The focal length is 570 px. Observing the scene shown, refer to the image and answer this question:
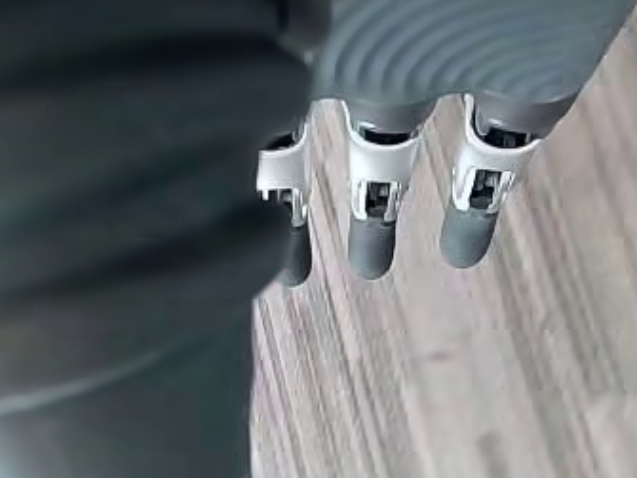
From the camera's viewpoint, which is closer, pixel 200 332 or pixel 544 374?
pixel 200 332

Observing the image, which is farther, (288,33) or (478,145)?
(478,145)

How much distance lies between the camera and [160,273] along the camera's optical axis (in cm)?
5.5

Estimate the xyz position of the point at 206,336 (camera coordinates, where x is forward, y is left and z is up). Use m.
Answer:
(0.060, 0.012, -0.010)

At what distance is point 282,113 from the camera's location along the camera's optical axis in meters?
0.061

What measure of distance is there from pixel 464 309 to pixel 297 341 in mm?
243

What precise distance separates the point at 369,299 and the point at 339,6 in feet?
2.121

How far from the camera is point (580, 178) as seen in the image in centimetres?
58.1

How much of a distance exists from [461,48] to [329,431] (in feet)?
2.241

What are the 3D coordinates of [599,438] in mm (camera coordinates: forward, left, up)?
(526, -272, -192)

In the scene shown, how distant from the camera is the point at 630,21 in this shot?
58.1 centimetres

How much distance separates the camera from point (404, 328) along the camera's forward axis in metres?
0.671

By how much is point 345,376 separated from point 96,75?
27.24 inches

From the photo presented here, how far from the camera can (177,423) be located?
2.33 inches

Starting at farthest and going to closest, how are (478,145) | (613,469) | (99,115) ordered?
1. (613,469)
2. (478,145)
3. (99,115)

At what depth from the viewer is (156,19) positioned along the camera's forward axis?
0.048 metres

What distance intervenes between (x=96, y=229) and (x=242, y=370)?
26 millimetres

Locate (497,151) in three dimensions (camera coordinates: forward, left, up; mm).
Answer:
(137, -42, 20)

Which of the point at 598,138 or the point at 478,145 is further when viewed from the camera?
the point at 598,138

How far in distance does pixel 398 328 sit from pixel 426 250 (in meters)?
0.098

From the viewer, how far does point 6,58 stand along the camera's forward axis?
1.71 inches

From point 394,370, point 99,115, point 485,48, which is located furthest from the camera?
point 394,370

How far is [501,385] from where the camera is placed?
0.590 m
